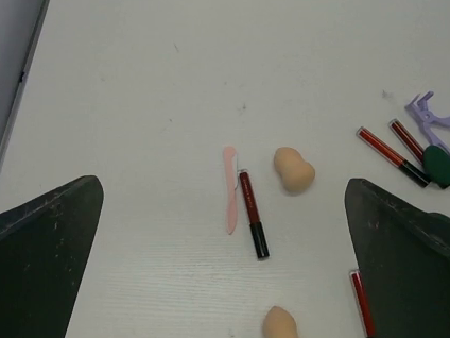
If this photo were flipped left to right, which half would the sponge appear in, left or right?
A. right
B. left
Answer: B.
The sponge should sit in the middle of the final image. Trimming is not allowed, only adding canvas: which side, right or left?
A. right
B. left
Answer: A.
